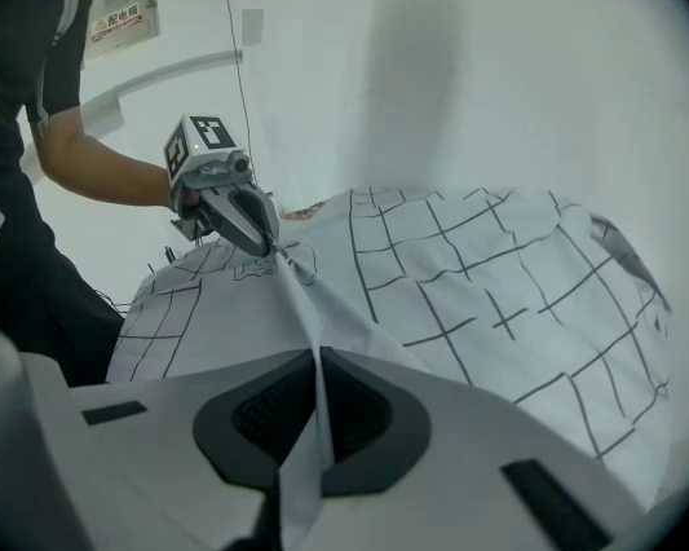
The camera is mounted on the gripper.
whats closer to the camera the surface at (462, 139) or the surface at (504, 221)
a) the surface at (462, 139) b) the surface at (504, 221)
b
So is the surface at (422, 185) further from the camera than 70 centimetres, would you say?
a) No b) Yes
a
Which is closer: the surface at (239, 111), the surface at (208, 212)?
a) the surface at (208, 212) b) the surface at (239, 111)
a
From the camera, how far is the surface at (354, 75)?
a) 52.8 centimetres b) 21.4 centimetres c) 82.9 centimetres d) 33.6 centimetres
d
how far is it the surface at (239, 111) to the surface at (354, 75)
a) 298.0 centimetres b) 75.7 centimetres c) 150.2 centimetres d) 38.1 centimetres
b
